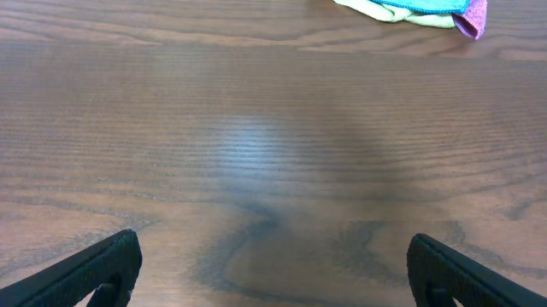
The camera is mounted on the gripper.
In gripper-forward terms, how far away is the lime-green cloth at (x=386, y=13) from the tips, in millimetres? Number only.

281

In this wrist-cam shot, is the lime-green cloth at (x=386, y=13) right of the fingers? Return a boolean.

True

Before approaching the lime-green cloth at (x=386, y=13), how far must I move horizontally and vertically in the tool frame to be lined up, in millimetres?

right: 130, then up: 86

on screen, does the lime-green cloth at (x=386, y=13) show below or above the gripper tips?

Above

